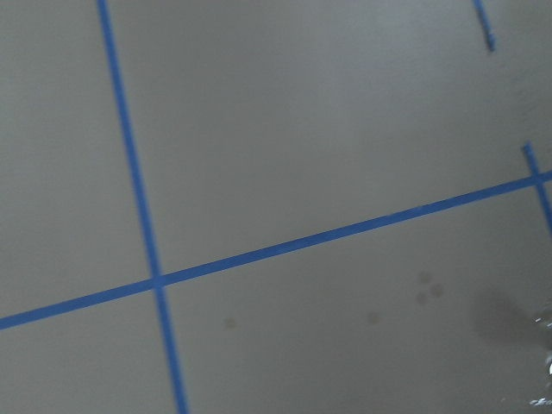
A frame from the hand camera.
estimated depth of the point at (222, 277):
38.8 cm
camera depth of the point at (191, 258):
38.8 cm
d(the point at (15, 140), the point at (93, 238)):
12.6 cm
